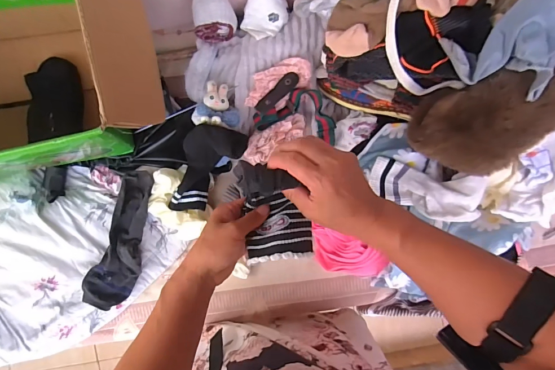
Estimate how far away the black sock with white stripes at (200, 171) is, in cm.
61.1
